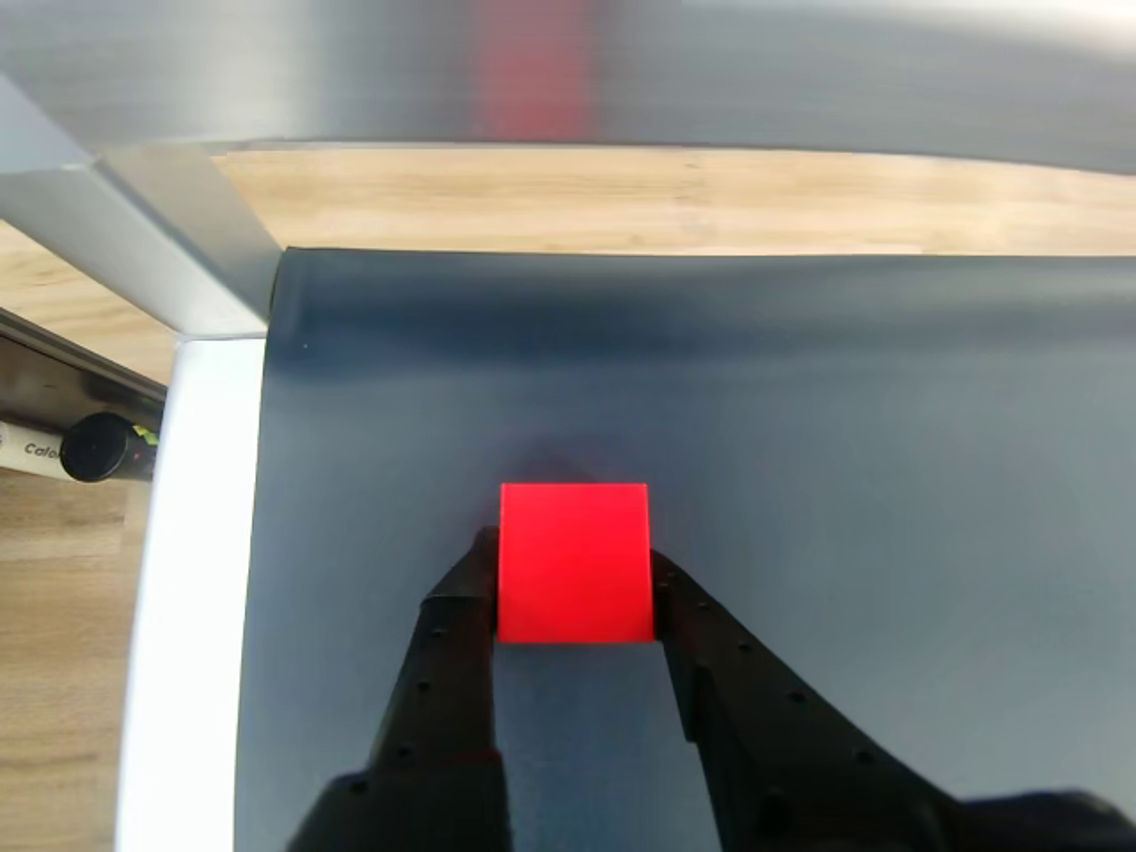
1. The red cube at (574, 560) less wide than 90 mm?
yes
